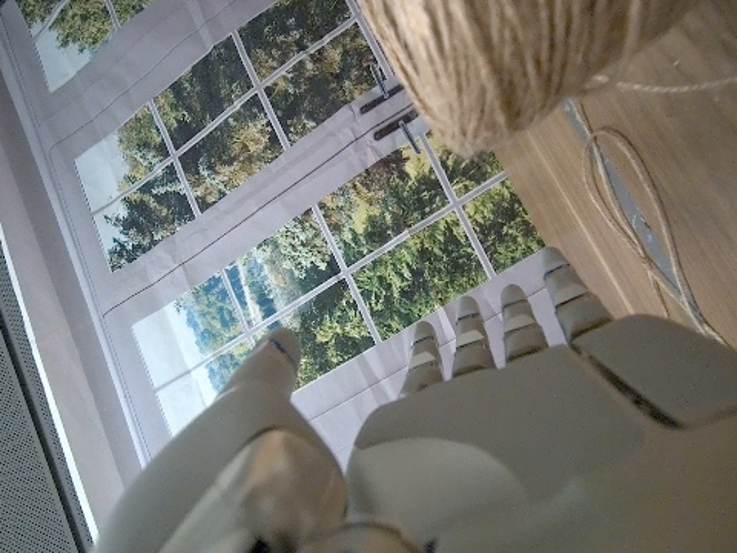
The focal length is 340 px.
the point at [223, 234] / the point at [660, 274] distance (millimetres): 614
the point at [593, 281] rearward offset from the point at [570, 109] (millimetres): 117
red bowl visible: nope
